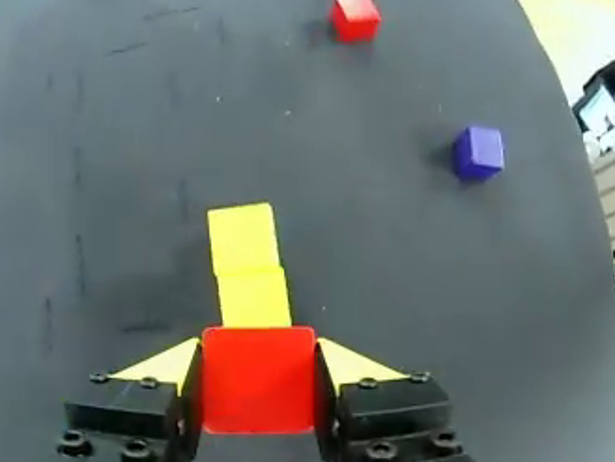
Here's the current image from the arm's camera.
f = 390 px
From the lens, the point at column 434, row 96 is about 12.3 in away.
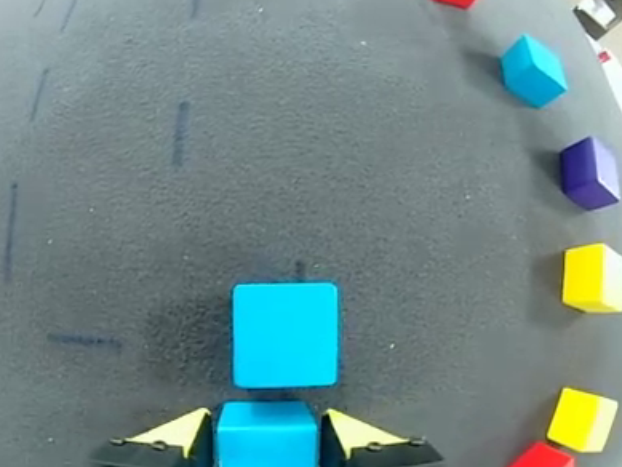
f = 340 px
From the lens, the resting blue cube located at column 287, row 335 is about 3.6 in away.
